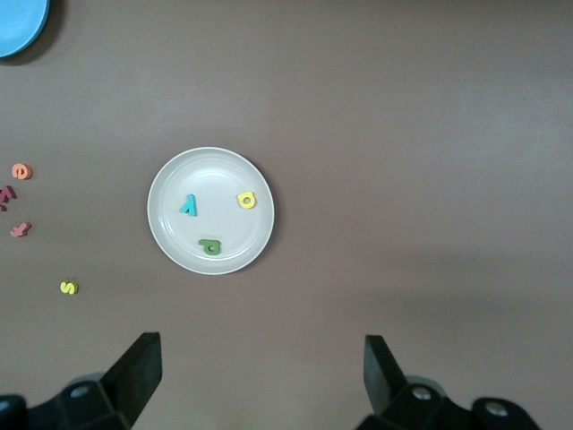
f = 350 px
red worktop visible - N
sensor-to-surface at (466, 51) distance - 20 inches
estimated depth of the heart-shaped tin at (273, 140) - Not found
